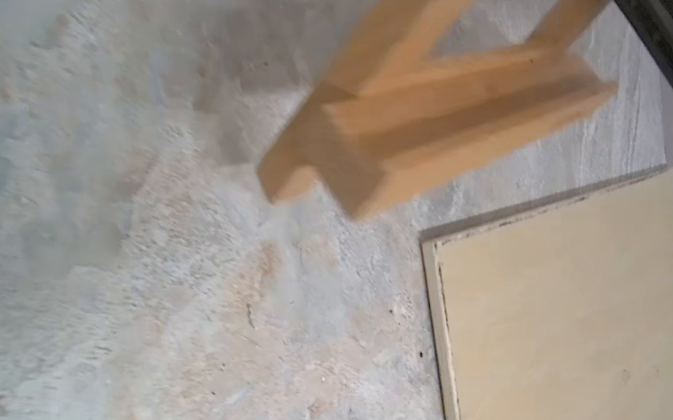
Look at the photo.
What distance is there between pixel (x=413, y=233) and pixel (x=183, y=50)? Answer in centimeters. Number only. 13.6
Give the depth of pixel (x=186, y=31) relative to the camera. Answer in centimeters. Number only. 19.0
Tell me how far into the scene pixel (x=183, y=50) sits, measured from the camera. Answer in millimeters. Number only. 188
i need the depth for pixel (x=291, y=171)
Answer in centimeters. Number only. 17.2
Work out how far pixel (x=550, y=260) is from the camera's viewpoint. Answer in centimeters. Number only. 35.3
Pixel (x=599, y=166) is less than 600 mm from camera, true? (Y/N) Y
